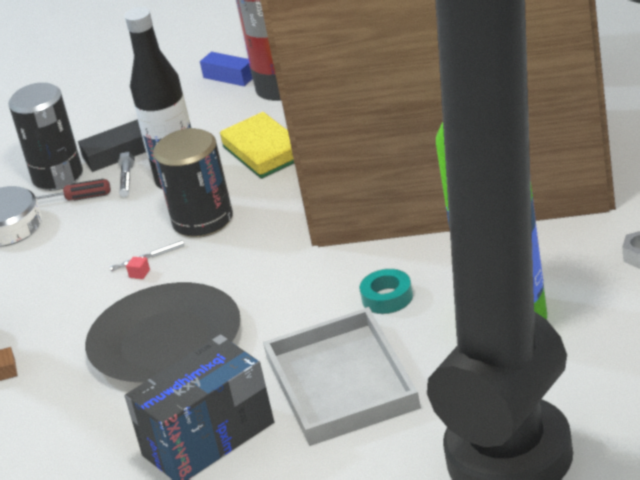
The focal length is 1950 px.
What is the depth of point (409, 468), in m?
1.893
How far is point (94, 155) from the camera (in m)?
2.419
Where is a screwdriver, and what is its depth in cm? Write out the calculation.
Position in the image: (83, 190)
Edge pixels: (36, 198), (110, 186)
Size in the image = √((110 − 36)² + (198 − 186)²) = 75 px
Actual size ≈ 9.4 cm
Depth = focal length × actual size ÷ size in the image = 1950 × 9.4 ÷ 75 = 244.4 cm
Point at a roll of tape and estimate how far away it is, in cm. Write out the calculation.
Position in the image: (383, 283)
Edge pixels: (360, 295), (411, 287)
Size in the image = √((411 − 360)² + (295 − 287)²) = 52 px
Actual size ≈ 5.6 cm
Depth = focal length × actual size ÷ size in the image = 1950 × 5.6 ÷ 52 = 210.0 cm
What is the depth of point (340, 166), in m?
2.153
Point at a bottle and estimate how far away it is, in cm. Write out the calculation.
Position in the image: (154, 86)
Edge pixels: (134, 101), (181, 89)
Size in the image = √((181 − 134)² + (101 − 89)²) = 49 px
Actual size ≈ 5.8 cm
Depth = focal length × actual size ÷ size in the image = 1950 × 5.8 ÷ 49 = 230.8 cm
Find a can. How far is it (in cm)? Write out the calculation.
Position in the image: (45, 136)
Edge pixels: (30, 84), (62, 188)
Size in the image = √((62 − 30)² + (188 − 84)²) = 109 px
Actual size ≈ 13.4 cm
Depth = focal length × actual size ÷ size in the image = 1950 × 13.4 ÷ 109 = 239.7 cm
